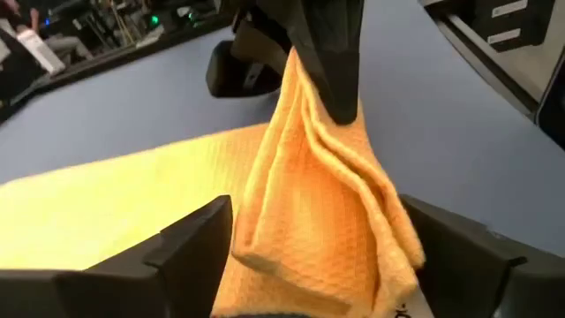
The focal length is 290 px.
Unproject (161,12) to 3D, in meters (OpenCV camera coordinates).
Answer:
(-0.224, -0.270, 0.513)

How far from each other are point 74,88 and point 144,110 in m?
0.320

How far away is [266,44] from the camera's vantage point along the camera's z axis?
0.555 ft

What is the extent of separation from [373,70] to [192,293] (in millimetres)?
206

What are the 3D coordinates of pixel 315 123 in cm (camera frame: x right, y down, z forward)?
(1.3, -1.7, 12.2)

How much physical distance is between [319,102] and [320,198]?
0.043 m

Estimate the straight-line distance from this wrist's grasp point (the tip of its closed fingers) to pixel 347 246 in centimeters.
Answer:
1.9

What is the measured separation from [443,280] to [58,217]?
0.262 metres

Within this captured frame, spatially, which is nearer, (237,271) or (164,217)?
(237,271)

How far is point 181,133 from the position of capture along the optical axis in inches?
10.23

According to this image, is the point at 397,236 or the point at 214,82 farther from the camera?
the point at 214,82

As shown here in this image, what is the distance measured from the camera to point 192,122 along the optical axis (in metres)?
0.268

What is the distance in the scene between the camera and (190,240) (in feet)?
0.234

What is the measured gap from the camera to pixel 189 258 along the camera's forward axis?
0.233ft

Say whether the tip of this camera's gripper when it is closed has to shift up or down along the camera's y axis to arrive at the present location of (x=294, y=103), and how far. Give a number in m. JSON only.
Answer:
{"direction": "up", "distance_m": 0.047}

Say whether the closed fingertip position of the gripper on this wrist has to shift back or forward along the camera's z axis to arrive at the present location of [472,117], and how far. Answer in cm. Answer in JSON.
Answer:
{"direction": "forward", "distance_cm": 4.5}

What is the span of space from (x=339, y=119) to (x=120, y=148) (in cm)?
24.1

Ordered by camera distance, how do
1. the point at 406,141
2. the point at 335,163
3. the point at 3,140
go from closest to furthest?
the point at 335,163 < the point at 406,141 < the point at 3,140

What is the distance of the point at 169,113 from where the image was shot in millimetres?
302

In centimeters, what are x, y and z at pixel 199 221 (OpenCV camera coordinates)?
(-2.4, 1.7, 8.2)

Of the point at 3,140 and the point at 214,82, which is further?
the point at 3,140

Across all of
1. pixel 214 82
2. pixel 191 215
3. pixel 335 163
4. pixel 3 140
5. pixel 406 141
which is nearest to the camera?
pixel 191 215

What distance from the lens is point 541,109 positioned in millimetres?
123

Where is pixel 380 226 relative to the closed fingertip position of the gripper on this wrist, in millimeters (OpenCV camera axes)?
(21, 2, -16)

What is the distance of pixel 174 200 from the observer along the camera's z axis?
0.191 metres

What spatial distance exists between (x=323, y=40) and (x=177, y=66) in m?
0.342

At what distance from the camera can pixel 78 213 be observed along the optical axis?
0.215m
